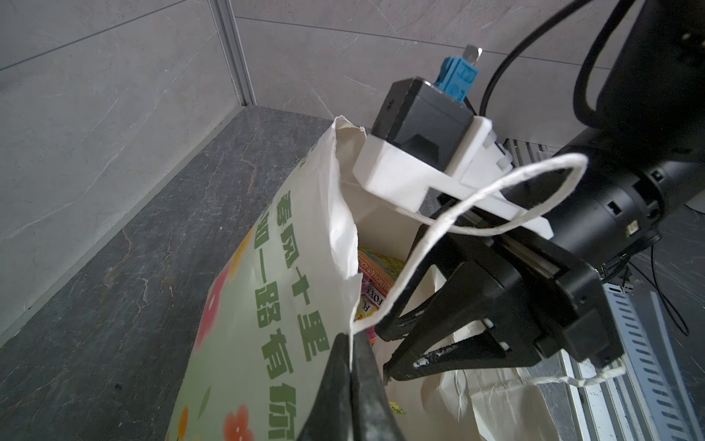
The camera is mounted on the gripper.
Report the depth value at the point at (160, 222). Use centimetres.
43.7
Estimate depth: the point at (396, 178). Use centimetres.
9.9
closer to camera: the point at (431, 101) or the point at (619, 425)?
point at (431, 101)
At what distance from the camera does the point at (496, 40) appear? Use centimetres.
50.3
